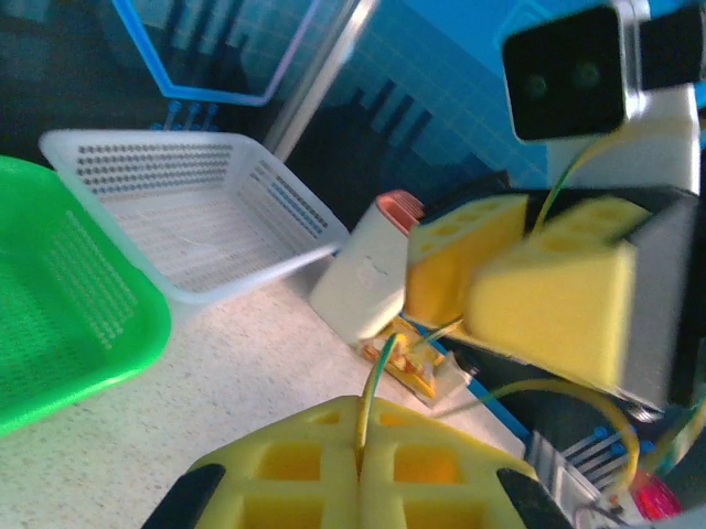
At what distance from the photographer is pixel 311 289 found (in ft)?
2.30

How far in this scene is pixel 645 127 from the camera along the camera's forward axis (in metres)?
0.14

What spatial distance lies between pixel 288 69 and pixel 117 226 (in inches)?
18.03

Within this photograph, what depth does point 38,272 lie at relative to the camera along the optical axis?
0.44m

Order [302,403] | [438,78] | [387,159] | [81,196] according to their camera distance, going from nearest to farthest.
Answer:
[81,196] → [302,403] → [438,78] → [387,159]

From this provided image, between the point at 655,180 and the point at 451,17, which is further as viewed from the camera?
the point at 451,17

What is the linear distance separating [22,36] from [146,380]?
0.36 meters

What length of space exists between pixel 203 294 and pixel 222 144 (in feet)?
1.13

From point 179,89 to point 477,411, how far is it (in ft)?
2.23

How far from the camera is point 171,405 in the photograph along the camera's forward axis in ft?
1.43

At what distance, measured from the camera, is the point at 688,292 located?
0.420 ft

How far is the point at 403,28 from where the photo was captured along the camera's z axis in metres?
0.71

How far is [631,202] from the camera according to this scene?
124 mm

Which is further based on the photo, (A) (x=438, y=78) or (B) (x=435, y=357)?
(A) (x=438, y=78)

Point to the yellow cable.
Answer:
(372,386)

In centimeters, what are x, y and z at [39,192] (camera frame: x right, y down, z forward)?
(-31.5, -7.2, 42.6)

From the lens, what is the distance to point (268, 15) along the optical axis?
0.62 m

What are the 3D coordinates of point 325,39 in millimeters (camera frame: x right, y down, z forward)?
(-47, -393, 747)
